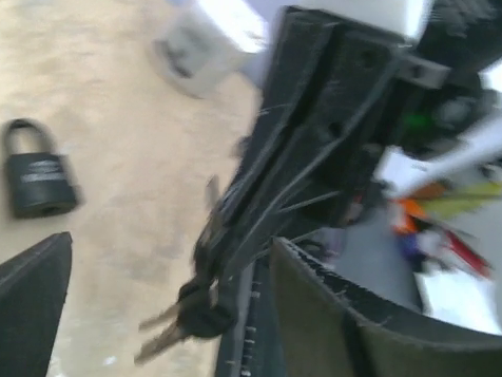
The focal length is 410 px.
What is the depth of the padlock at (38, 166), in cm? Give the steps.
Physical size ≈ 4.6 cm
Edges: (4, 172), (62, 162)
Apparent size = √((62 - 4)² + (172 - 162)²) = 59 px
Distance = focal length × physical size / apparent size = 410 × 4.6 / 59 = 32.0 cm
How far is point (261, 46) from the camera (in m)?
0.52
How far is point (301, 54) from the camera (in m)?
0.19
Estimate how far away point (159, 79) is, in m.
0.54
